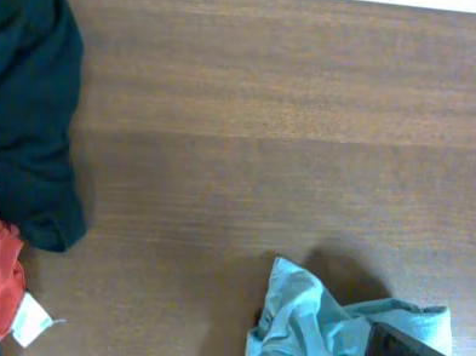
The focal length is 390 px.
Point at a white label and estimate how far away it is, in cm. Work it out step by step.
Position in the image: (33, 321)
Edge pixels: (12, 333), (41, 307)
Apparent size = sqrt((41 - 12)**2 + (333 - 307)**2) = 39 px
Physical size ~ 3.1 cm
Depth = focal length * physical size / apparent size = 390 * 3.1 / 39 = 31.0 cm
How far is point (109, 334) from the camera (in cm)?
34.9
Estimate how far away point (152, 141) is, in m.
0.363
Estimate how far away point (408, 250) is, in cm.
39.5
